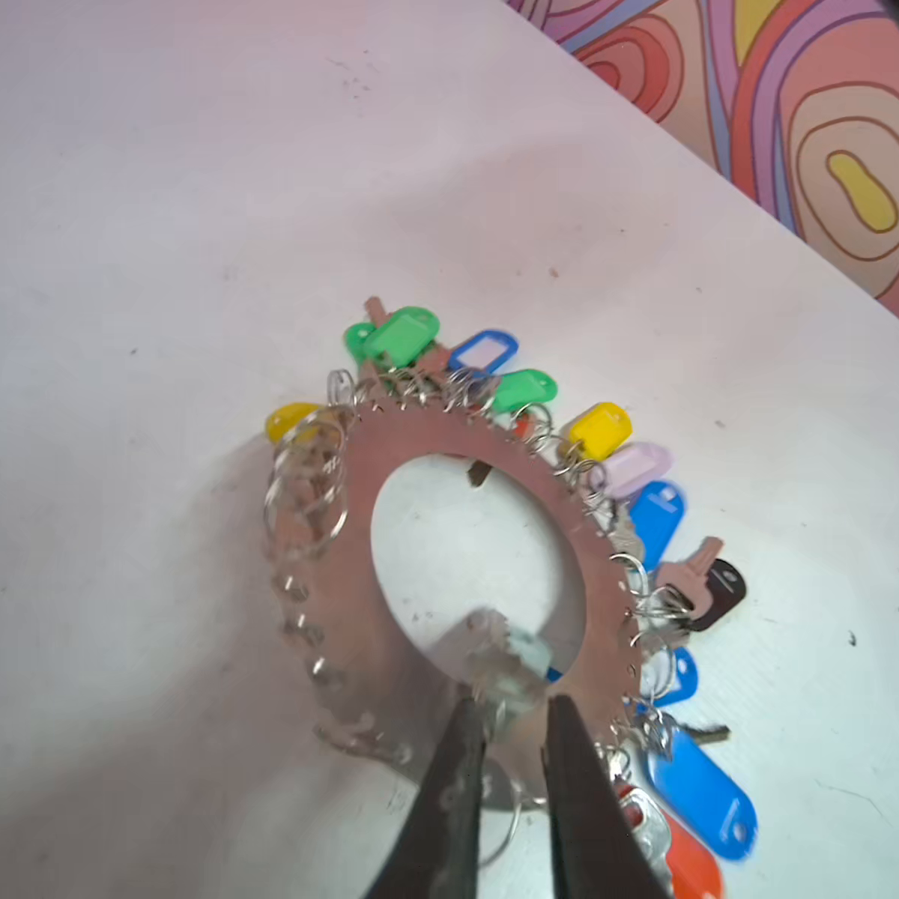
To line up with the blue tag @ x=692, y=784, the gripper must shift right.
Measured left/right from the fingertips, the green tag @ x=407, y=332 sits 2 inches to the left.
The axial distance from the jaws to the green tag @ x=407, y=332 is 7 inches.
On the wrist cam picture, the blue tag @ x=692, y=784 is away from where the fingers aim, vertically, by 4 inches down.
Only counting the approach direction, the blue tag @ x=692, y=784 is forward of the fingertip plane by 2 inches.
